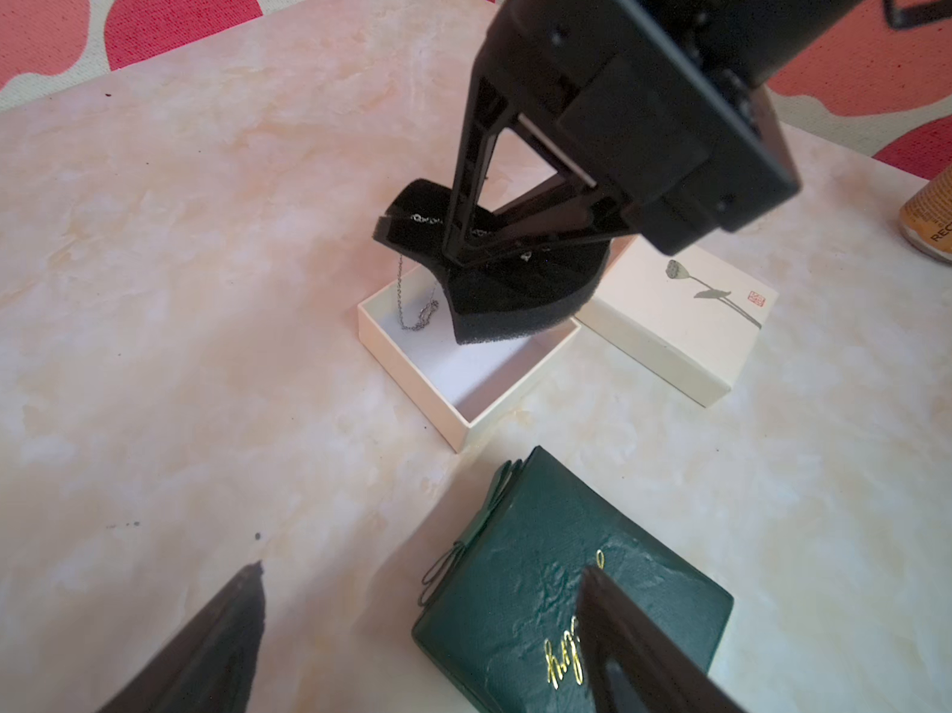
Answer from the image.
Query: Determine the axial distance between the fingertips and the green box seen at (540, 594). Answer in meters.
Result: The forward offset of the green box seen at (540, 594) from the gripper's fingertips along the tool axis is 0.029 meters.
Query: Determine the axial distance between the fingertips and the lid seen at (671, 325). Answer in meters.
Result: The forward offset of the lid seen at (671, 325) from the gripper's fingertips along the tool axis is 0.148 meters.
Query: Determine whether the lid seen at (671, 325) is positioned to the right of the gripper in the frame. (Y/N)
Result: Y.
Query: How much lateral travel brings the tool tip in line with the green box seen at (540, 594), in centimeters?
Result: I need to move sideways to line up with the green box seen at (540, 594), and the move is 4.1 centimeters right.
